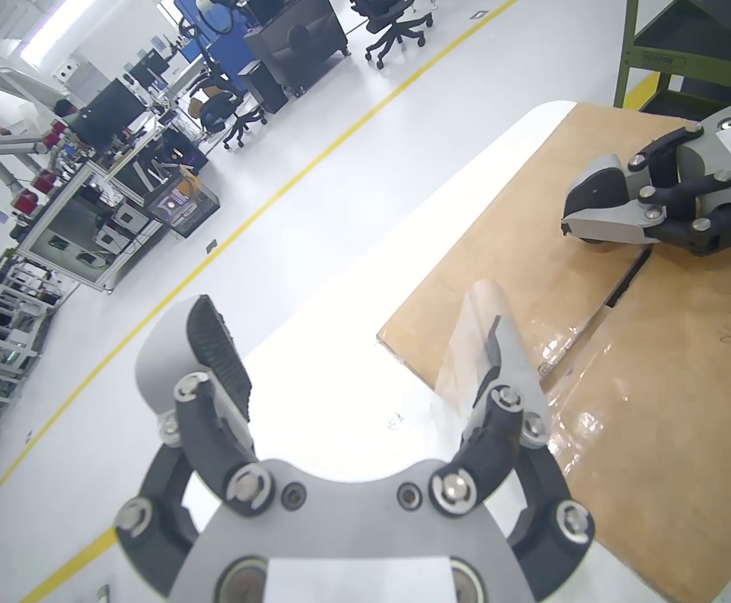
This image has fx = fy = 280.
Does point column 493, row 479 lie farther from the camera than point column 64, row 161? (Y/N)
N
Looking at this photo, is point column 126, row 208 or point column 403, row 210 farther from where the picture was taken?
point column 126, row 208
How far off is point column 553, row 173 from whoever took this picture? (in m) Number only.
0.23
